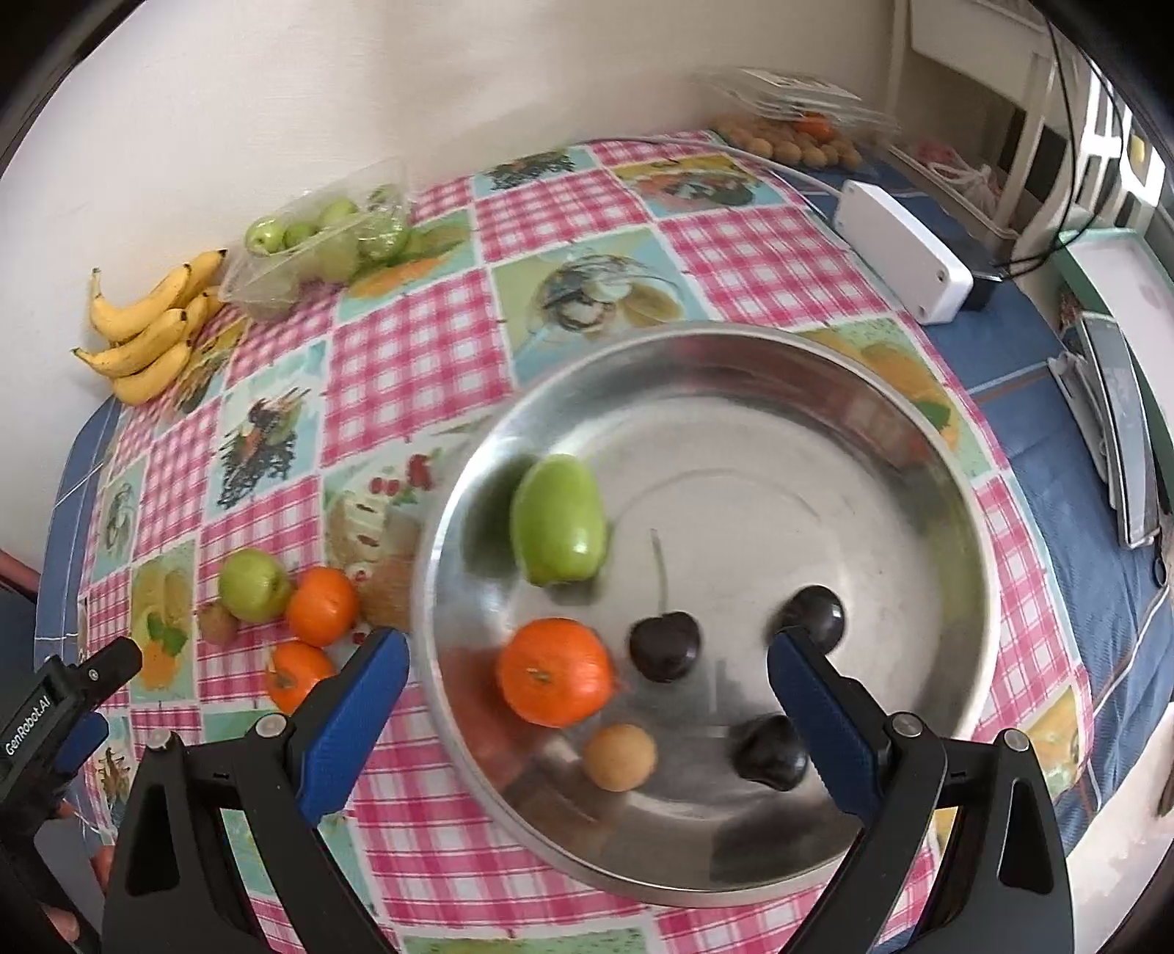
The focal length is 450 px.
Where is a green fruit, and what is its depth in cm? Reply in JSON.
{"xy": [556, 511], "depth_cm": 16.4}
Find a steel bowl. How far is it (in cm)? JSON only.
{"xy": [776, 468], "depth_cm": 19.1}
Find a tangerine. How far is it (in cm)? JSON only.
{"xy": [556, 677], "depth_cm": 14.0}
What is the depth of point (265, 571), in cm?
17.9
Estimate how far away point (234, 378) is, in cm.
28.4
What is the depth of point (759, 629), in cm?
16.7
